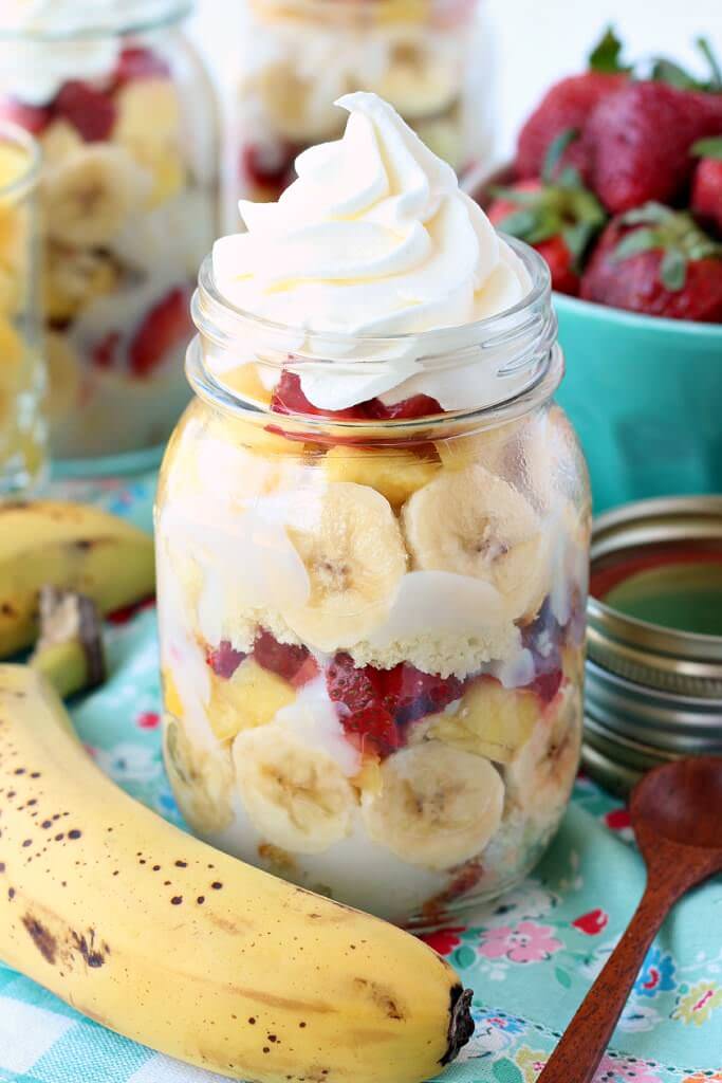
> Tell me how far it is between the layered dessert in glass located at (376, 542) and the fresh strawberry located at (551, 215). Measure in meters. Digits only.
0.182
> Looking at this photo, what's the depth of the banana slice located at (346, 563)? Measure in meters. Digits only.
0.425
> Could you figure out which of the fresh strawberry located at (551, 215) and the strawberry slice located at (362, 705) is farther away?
fresh strawberry
